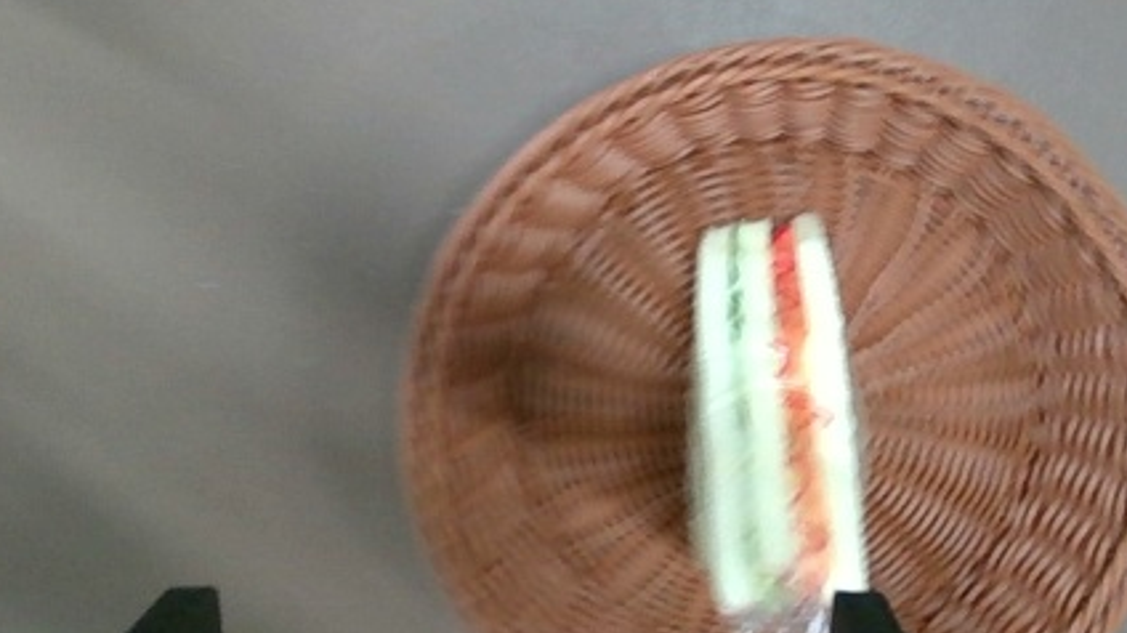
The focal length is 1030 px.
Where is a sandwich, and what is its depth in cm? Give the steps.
Location: (777, 424)
Edge pixels: (689, 439), (857, 429)
Apparent span = √((857 − 689)² + (439 − 429)²) = 168 px
Physical span ≈ 5.7 cm
Distance from the camera = focal length × physical span / apparent span = 1030 × 5.7 / 168 = 34.9 cm
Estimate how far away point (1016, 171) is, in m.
0.379
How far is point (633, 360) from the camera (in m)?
0.429
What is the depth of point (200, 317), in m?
0.445
